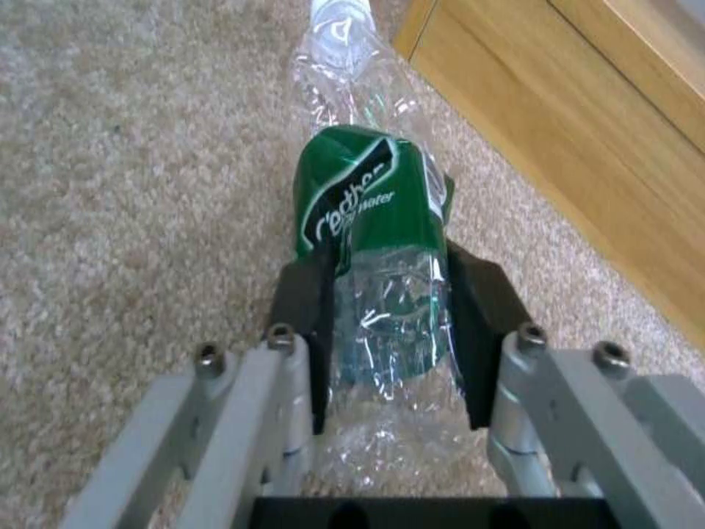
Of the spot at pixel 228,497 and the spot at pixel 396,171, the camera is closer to the spot at pixel 228,497.
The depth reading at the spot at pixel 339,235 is 4.6 inches.
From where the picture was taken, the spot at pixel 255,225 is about 5.9 inches away.
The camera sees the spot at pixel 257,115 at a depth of 7.0 inches.
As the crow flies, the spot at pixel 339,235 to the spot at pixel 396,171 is 0.9 inches.
